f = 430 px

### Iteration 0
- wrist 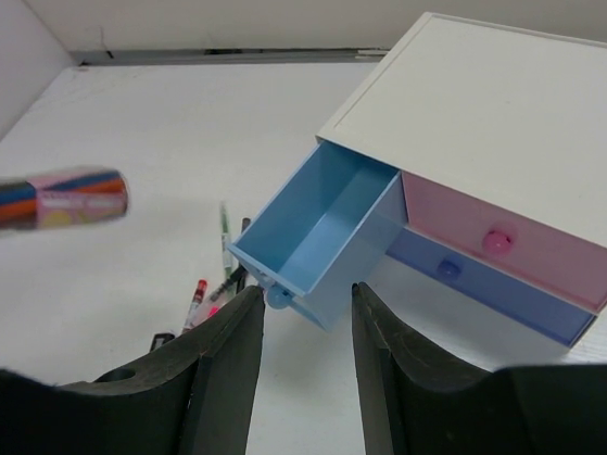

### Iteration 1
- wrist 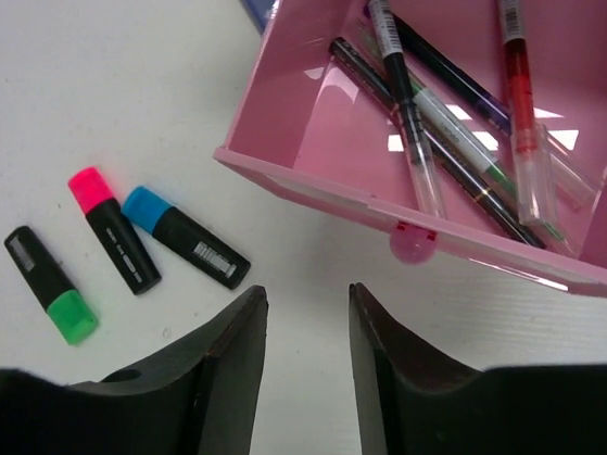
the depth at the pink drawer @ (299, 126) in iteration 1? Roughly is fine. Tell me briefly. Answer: 21 cm.

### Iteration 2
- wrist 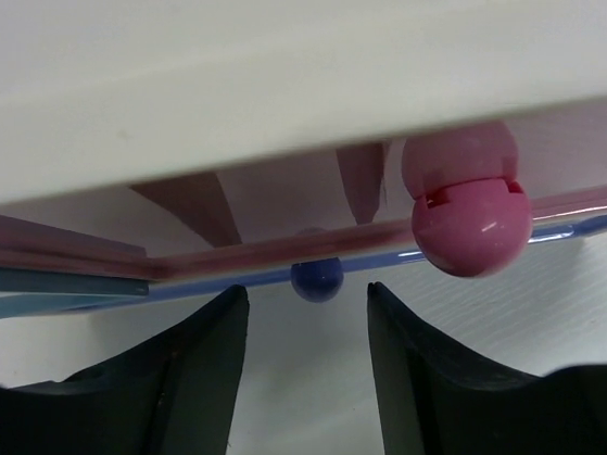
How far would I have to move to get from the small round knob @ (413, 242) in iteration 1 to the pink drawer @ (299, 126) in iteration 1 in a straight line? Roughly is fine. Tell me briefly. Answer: Somewhere around 8 cm.
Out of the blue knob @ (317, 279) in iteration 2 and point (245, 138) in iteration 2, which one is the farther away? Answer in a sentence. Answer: The blue knob @ (317, 279) in iteration 2 is the more distant one.
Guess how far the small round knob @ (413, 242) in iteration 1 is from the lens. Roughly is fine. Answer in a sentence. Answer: That's 16 cm.
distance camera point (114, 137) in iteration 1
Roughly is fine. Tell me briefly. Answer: Around 35 cm.
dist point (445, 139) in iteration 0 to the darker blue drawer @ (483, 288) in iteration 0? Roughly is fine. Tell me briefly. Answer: Around 14 cm, point to point.
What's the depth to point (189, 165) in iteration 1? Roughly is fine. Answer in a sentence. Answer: I'd estimate 33 cm.
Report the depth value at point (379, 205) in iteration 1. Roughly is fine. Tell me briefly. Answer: 14 cm from the camera.
